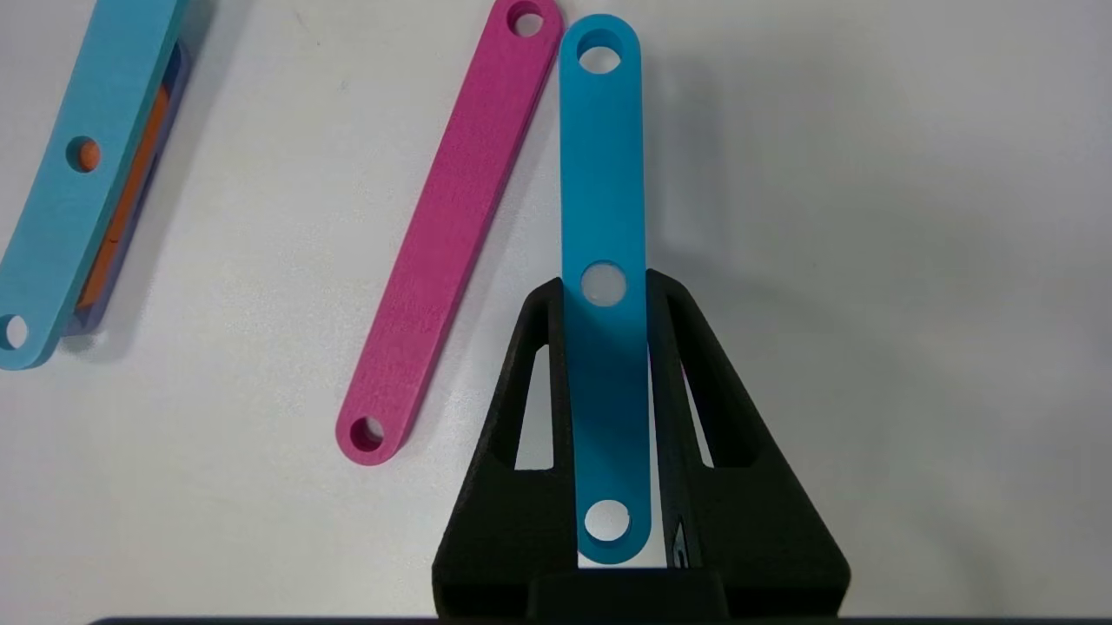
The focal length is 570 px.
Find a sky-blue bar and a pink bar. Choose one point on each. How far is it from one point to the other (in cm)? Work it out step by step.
Sky-blue bar: at (602, 156), depth ≈ 12.5 cm
Pink bar: at (453, 234), depth ≈ 14.3 cm
Offset in the image plane ≈ 3.9 cm
Depth offset = 14.3 - 12.5 = 1.8 cm
Total distance = sqrt(offset in the image plane^2 + depth offset^2) = sqrt(3.9^2 + 1.8^2) = 4.3 cm
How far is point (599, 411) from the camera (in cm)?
12.4
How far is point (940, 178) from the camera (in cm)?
13.9
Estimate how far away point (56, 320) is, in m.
0.146
